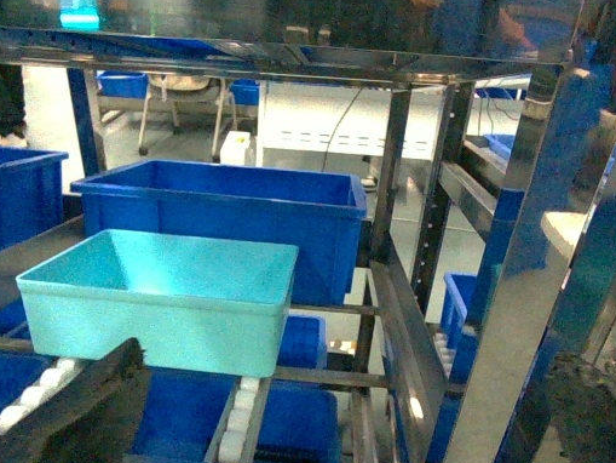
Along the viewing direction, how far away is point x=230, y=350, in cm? About 56.9cm.
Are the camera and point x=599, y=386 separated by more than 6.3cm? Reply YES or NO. YES.
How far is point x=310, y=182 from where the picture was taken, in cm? About 109.5cm.
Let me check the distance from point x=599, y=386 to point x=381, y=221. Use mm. About 991mm.
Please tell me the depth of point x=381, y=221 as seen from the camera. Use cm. About 106.9cm.
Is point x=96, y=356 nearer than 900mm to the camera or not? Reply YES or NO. YES.
